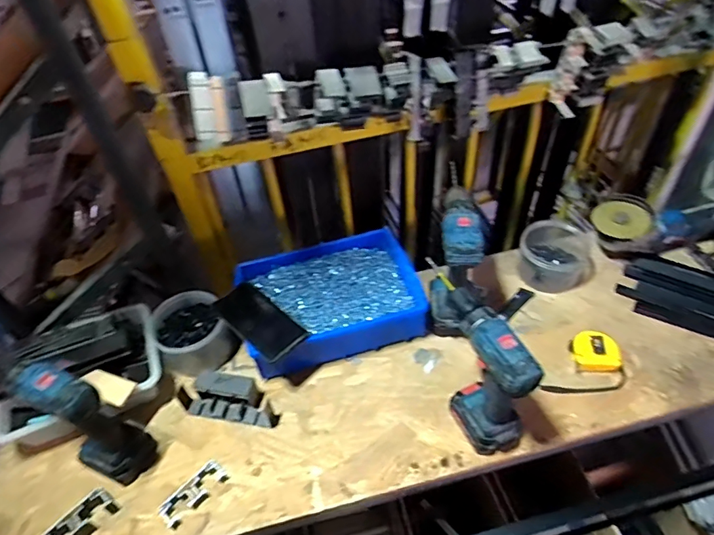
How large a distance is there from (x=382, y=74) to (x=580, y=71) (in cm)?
38.9

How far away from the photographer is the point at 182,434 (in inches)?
29.24

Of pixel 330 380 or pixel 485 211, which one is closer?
pixel 330 380

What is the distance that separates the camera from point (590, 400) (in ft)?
2.420

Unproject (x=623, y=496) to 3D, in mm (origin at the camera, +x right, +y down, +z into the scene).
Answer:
(613, 528, 1115)

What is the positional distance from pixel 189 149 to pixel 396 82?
0.366 m

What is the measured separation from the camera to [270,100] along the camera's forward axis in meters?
0.751

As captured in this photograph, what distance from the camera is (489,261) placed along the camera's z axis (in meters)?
0.925

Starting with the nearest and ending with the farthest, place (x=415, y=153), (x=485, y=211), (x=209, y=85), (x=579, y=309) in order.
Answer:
(x=209, y=85), (x=579, y=309), (x=415, y=153), (x=485, y=211)

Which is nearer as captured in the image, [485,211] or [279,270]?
[279,270]

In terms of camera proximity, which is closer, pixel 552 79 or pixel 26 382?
pixel 26 382

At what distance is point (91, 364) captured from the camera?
0.739 meters

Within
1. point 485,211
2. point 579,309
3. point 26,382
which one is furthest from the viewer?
point 485,211

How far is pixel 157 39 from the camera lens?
2.462 ft

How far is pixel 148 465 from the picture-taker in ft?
2.286

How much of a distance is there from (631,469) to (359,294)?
79.9 centimetres

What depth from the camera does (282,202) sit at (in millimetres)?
1017

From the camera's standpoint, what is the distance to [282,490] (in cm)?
67.6

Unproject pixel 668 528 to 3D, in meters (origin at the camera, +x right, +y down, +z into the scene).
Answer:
(0.727, 0.610, 1.130)

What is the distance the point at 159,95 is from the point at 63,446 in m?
0.548

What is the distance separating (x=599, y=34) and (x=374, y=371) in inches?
27.12

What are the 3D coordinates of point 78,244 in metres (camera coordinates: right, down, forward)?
(-0.507, -0.041, 0.881)

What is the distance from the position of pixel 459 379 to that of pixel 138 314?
55.4cm
